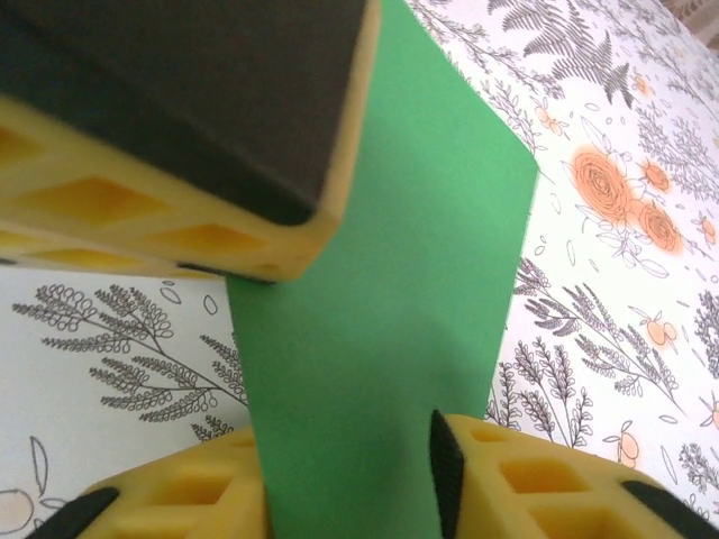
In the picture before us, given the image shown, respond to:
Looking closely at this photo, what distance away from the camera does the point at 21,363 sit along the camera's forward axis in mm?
96

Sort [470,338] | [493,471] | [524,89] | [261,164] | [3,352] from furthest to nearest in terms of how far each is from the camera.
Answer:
[524,89], [470,338], [3,352], [493,471], [261,164]

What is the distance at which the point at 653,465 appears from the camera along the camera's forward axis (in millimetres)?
167

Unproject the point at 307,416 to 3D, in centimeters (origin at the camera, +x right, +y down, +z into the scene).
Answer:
(-1.0, 2.6, 7.9)

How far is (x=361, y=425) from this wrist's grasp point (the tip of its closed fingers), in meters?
0.006

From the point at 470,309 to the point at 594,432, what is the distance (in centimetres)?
7.7

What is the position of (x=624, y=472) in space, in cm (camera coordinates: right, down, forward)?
(4.0, 3.1, 6.6)

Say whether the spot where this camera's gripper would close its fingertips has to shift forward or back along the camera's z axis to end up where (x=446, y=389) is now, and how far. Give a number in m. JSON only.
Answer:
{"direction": "forward", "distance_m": 0.026}

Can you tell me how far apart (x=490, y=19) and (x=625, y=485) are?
24.6 centimetres

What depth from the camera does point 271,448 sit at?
0.074 m

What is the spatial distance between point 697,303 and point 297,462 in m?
0.235

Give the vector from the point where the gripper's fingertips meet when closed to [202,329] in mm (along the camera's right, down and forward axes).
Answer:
(-43, -20, 22)

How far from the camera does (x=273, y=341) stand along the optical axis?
0.073 m

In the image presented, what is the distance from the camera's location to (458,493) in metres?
0.071

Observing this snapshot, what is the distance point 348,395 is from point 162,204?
0.062 meters

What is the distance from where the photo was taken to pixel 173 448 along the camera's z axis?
103mm

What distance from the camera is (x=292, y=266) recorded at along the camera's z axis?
2.28 inches

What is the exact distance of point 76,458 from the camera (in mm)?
94

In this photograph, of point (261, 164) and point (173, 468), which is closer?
point (261, 164)

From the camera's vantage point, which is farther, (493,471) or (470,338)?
(470,338)

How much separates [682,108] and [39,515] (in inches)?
15.78

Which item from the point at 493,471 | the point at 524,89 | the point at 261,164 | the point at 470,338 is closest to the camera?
the point at 261,164

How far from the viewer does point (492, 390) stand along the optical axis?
148mm

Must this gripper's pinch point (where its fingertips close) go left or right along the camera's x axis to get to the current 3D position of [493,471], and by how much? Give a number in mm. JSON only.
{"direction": "right", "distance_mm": 19}

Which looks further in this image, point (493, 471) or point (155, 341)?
point (155, 341)

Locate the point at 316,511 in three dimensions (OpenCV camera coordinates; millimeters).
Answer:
(-9, 44, 80)

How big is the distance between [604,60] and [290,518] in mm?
322
